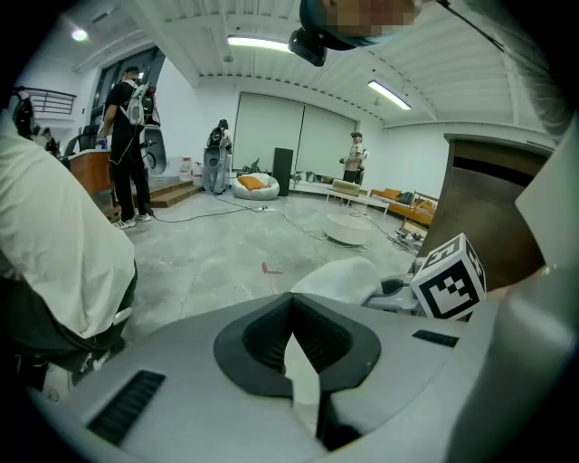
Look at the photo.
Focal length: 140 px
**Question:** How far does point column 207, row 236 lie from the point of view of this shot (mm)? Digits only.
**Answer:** 950

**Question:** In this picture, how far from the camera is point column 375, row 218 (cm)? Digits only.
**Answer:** 261.8

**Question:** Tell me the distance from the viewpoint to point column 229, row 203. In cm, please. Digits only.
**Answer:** 183.4

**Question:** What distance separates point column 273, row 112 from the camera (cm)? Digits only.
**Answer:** 298.1

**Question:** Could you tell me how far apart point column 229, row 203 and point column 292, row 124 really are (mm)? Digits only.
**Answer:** 2951

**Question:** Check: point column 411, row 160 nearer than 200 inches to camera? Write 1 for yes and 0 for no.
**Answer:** 1

